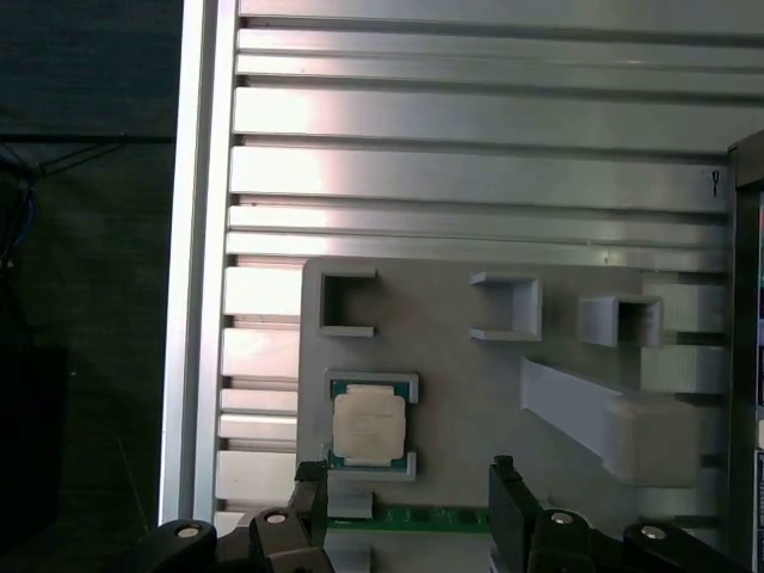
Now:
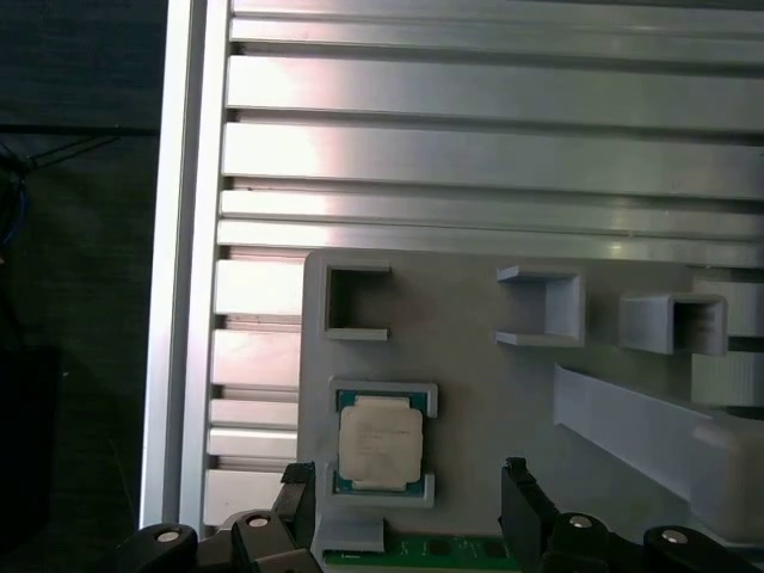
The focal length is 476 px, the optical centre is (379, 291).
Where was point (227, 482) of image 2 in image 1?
[235, 462]
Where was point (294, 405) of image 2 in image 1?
[294, 393]
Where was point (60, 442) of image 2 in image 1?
[68, 439]
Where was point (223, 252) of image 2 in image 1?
[231, 260]
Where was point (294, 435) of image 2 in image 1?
[294, 420]
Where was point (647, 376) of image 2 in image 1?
[602, 367]
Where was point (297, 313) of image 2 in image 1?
[297, 313]
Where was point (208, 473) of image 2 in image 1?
[219, 454]
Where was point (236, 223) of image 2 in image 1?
[243, 235]
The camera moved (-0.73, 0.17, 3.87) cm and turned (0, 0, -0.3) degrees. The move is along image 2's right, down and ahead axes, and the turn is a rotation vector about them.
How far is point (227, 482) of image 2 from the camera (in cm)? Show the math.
Same point in image 1: (235, 462)
Lens distortion: small
Without the rotation = (235, 462) rotated by (0, 0, 0.3) degrees = (234, 461)
Shift in y = 461 - 482 = -21 px
Pixels from centre = 461 - 291 = 170 px
Depth = (focal length × move down - pixels from centre × move ahead) / shift = (476 × 0.17 - 170 × 3.87) / (-21) = (80.92 - 657.9) / (-21) = -576.98 / (-21) = 27.5 cm
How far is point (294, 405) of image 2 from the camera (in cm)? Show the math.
Same point in image 1: (294, 393)
Lens distortion: small
Without the rotation = (294, 393) rotated by (0, 0, 0.3) degrees = (293, 393)
Shift in y = 393 - 405 = -12 px
Pixels from centre = 393 - 291 = 102 px
Depth = (focal length × move down - pixels from centre × move ahead) / shift = (476 × 0.17 - 102 × 3.87) / (-12) = (80.92 - 394.74) / (-12) = -313.82 / (-12) = 26.2 cm
